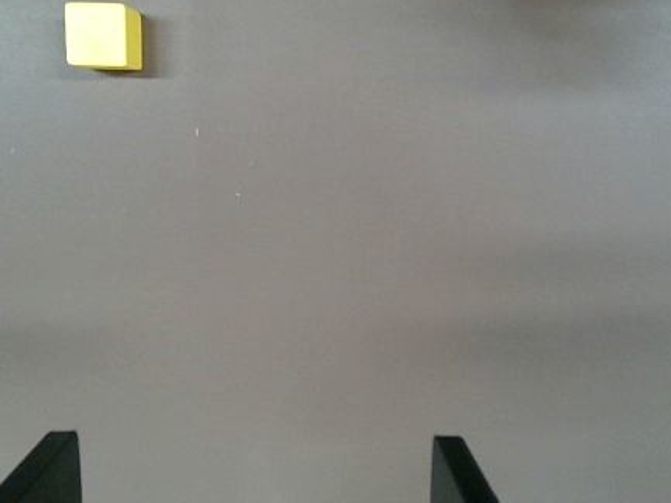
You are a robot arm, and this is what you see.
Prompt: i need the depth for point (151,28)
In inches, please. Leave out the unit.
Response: 20.3

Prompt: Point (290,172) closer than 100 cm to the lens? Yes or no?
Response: yes

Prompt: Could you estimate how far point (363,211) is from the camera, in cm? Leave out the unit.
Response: 56.0

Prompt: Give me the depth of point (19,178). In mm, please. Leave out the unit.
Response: 540

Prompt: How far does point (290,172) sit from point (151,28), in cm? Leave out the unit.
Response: 17.8

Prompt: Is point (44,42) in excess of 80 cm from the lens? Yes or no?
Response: no

